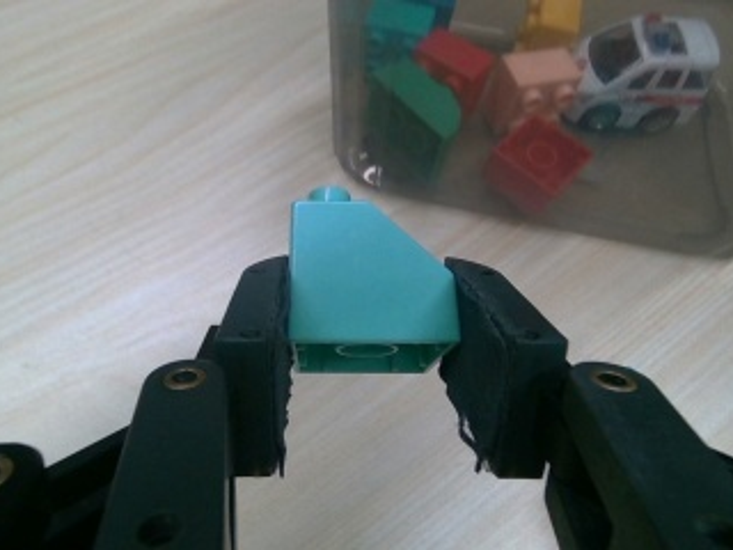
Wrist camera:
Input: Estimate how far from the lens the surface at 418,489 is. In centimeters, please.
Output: 18 centimeters
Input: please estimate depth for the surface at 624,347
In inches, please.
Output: 8 inches
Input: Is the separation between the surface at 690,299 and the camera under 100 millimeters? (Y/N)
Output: N
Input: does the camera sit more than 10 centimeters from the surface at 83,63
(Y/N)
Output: Y
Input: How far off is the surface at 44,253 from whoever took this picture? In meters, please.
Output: 0.20 meters
